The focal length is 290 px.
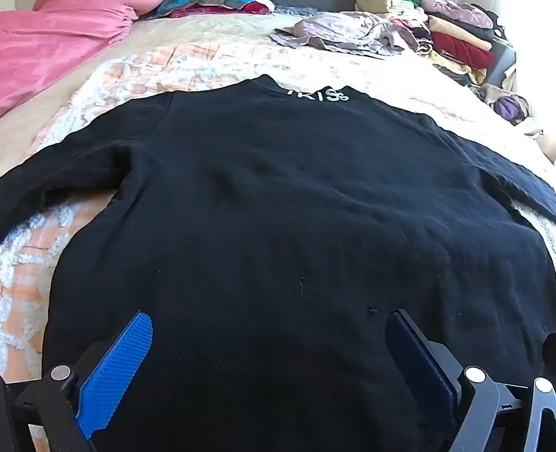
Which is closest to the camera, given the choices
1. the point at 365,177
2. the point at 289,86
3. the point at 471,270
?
the point at 471,270

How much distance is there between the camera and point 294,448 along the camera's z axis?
11.3 centimetres

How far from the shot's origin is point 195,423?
0.113 metres

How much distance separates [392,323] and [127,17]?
1.490 m

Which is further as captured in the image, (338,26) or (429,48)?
(429,48)

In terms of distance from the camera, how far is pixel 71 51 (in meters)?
0.523

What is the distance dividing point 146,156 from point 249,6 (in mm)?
1644

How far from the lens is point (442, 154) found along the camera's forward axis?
0.303m

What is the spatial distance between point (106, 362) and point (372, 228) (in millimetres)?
171

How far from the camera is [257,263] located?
0.163 m

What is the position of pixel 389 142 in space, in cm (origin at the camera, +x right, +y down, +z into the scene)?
(12.7, -9.6, 30.2)

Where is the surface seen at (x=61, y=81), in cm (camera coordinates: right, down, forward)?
(-51.7, -35.7, 48.1)

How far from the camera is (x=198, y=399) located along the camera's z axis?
4.71 inches

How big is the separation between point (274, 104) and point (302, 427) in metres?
0.317

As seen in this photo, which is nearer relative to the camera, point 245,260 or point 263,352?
point 263,352

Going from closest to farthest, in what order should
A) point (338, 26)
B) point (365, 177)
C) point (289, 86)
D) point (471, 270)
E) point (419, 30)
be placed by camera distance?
point (471, 270) < point (365, 177) < point (289, 86) < point (338, 26) < point (419, 30)

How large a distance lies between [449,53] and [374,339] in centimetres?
195.1

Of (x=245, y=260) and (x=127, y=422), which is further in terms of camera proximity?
(x=245, y=260)

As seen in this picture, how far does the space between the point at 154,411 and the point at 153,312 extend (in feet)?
0.173

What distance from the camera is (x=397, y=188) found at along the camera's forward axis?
240 millimetres

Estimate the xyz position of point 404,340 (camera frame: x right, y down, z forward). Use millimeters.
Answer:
(46, 41, 90)

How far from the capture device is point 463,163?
0.291m

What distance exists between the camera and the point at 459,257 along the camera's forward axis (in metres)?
0.182
